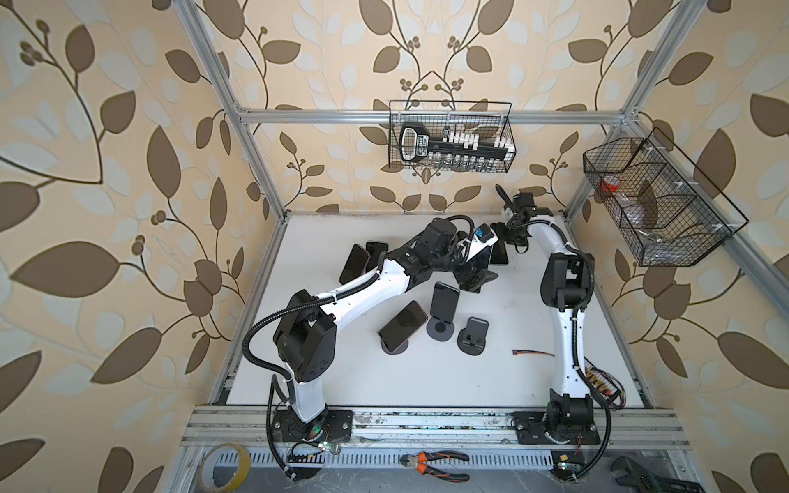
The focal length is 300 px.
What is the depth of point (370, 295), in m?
0.530
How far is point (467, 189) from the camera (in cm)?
117.3
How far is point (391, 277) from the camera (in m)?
0.566
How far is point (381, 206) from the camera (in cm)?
124.3
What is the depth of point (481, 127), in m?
0.950
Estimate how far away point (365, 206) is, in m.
1.250
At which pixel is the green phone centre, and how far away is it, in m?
(447, 297), 0.794 m
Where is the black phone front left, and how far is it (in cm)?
(397, 330), 85.4 cm
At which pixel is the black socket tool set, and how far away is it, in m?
(416, 144), 0.862 m
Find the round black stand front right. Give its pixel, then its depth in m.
(466, 339), 0.845 m
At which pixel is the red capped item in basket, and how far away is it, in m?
(610, 183), 0.888 m
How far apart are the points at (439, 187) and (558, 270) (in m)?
0.609
